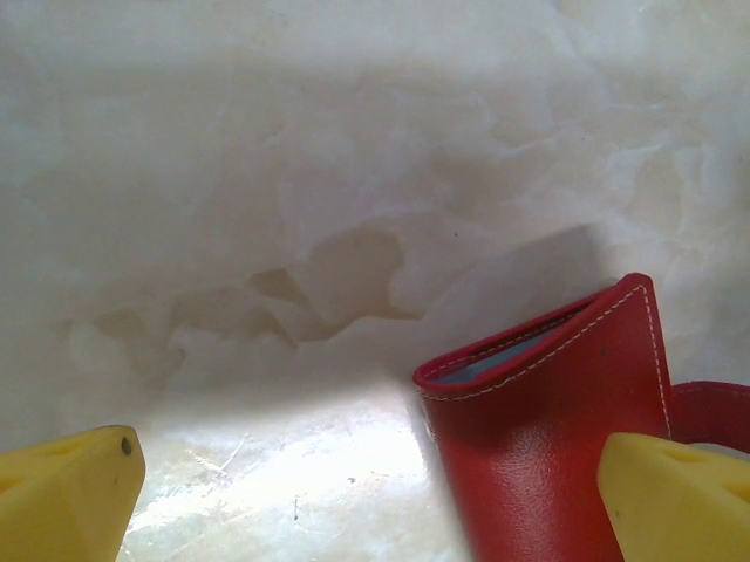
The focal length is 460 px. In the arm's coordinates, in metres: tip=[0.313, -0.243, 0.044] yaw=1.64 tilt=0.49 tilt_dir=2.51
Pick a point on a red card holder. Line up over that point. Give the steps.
Red card holder: at (549, 433)
Going straight down, the gripper lands at: (334, 404)
Gap right in the picture ≈ 0.048 m
Gap up in the picture ≈ -0.004 m
Picture right, in the arm's axes = (cos(yaw), sin(yaw)) = (cos(1.64), sin(1.64)) = (-0.069, 0.998)
Picture up, in the arm's axes = (-sin(yaw), cos(yaw)) = (-0.998, -0.069)
Move = gap right · picture right + gap up · picture up = 0.048 · (-0.069, 0.998) + (-0.004) · (-0.998, -0.069) = (0.001, 0.048) m
Goal = tip + move = (0.313, -0.243) + (0.001, 0.048) = (0.314, -0.195) m
Distance to move = √(0.001² + 0.048²) = 0.048 m
Lined up before the move (within 0.02 m)? 0.048 ≥ 0.02, so no
